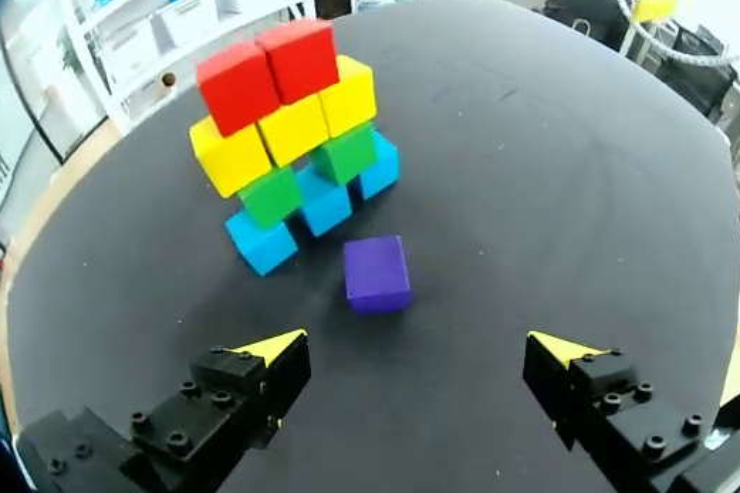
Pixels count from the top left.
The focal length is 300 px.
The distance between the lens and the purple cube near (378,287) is 13.8cm.
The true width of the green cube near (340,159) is 3.7cm.
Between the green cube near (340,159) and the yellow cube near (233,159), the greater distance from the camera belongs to the green cube.
